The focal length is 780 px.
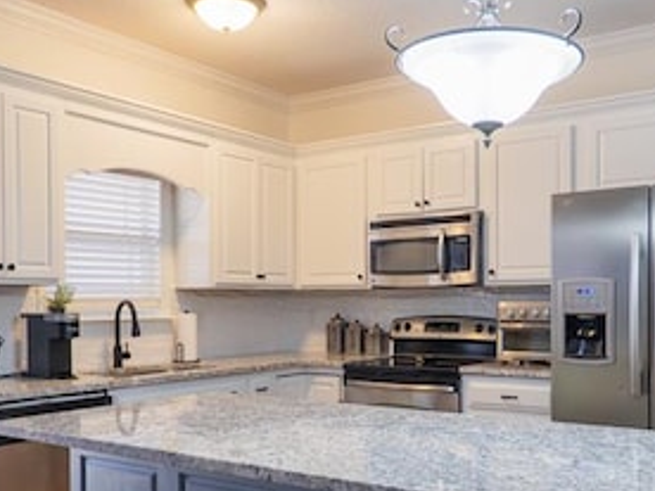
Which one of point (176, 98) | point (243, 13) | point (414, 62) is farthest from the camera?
point (176, 98)

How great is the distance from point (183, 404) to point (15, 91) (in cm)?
183

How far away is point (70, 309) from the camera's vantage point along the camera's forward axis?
417 cm

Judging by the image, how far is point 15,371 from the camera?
12.5 feet

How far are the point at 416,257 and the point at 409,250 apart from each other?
66 millimetres

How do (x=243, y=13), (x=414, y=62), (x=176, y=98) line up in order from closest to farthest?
(x=414, y=62) < (x=243, y=13) < (x=176, y=98)

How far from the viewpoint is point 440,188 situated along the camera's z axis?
183 inches

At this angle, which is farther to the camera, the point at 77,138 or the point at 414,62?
the point at 77,138

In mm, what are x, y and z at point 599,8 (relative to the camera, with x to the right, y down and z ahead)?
(1379, -1190, 4028)

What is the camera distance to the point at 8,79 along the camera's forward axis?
3.60 m

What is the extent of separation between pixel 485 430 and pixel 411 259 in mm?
2563

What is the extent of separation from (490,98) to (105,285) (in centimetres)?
302

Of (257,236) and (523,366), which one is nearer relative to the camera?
(523,366)

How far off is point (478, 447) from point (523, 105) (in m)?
0.87

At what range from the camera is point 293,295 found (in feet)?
18.4

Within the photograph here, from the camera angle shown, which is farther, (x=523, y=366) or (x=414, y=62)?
(x=523, y=366)

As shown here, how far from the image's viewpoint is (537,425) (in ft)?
7.25

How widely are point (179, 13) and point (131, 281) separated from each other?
4.95ft

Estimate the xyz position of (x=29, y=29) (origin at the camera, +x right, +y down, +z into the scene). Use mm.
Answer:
(-1490, -1069, 4065)

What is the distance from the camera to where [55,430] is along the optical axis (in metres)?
2.16

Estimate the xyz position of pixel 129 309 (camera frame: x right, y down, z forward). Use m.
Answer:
(-1.13, 0.38, 4.46)

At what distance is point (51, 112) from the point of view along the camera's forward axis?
149 inches

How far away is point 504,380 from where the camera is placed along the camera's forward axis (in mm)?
3990
